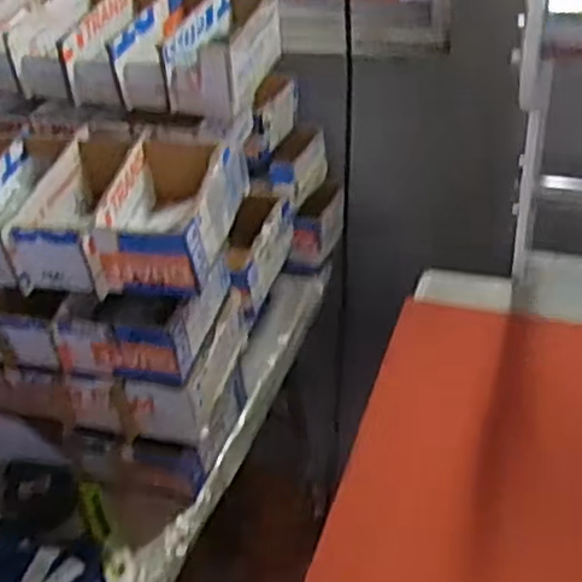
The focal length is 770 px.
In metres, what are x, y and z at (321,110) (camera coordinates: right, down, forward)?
(0.045, -0.262, 1.140)

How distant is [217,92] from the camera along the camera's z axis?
794 millimetres

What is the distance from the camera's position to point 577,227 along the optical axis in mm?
1080

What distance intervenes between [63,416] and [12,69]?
382mm

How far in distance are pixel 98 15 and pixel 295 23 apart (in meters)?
0.344

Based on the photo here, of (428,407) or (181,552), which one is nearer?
(428,407)

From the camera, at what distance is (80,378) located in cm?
79.0

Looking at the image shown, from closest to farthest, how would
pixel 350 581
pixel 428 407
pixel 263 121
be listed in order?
pixel 350 581, pixel 428 407, pixel 263 121

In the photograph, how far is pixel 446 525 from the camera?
626mm

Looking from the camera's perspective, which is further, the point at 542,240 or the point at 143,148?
the point at 542,240

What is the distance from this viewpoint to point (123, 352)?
2.409ft

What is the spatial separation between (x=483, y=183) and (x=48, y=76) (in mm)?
524

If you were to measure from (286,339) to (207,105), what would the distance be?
0.349 meters

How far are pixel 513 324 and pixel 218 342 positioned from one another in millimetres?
306

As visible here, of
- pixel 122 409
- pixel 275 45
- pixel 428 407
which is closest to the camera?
pixel 428 407

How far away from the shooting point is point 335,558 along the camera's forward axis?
1.982 ft

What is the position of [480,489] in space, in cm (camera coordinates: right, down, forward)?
(16.2, 17.1, 64.6)

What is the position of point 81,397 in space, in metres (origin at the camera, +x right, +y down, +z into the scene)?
(-0.220, 0.112, 0.811)

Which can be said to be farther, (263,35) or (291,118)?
(291,118)

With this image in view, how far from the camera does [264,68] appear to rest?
0.891 m

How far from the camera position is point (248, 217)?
3.122 ft

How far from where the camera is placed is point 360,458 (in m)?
0.677

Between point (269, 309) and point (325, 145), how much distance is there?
0.915 ft
